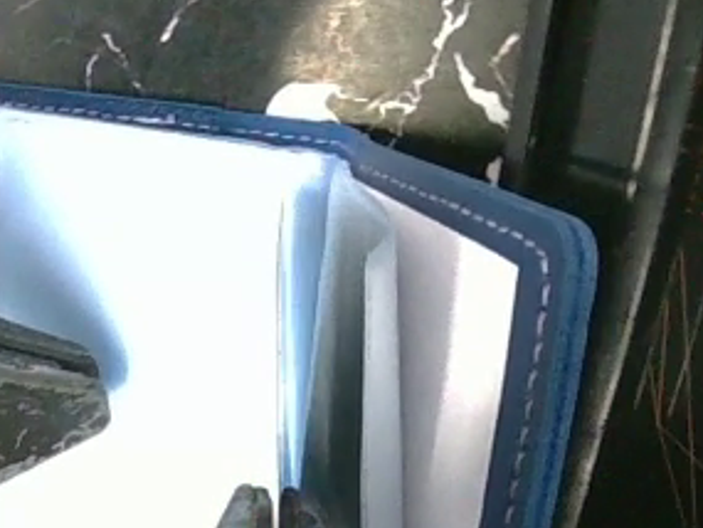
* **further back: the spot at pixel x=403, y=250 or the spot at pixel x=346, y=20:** spot at pixel x=346, y=20
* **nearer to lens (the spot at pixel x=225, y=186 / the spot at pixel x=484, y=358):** spot at pixel x=484, y=358
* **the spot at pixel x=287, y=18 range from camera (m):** 0.165
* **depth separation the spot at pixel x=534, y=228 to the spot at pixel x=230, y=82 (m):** 0.066
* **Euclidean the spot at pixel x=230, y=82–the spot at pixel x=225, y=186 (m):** 0.019
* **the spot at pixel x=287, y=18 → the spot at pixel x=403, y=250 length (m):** 0.055
